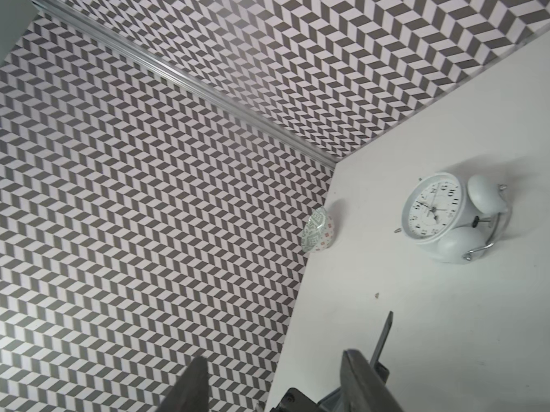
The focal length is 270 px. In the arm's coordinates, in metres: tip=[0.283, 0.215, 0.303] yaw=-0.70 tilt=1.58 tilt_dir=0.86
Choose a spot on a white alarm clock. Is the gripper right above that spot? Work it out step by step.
White alarm clock: at (434, 212)
Going straight down, the gripper lands: right of the picture
Error right in the picture: about 0.047 m (measured in the arm's xy plane; from this camera angle, the point appears left of the landing spot)
Error up in the picture: about 0.262 m
Picture right, in the arm's axes = (cos(yaw), sin(yaw)) = (cos(-0.70), sin(-0.70)) = (0.765, -0.644)
Picture up, in the arm's axes = (-sin(yaw), cos(yaw)) = (0.644, 0.765)
Move = error right * picture right + error up * picture up = 0.047 * (0.765, -0.644) + 0.262 * (0.644, 0.765) = (0.205, 0.170) m
Target = tip + move = (0.283, 0.215) + (0.205, 0.170) = (0.488, 0.385) m
Length of the move = sqrt(0.205^2 + 0.170^2) = 0.266 m
Lined up (within 0.02 m)? 0.266 >= 0.02, so no
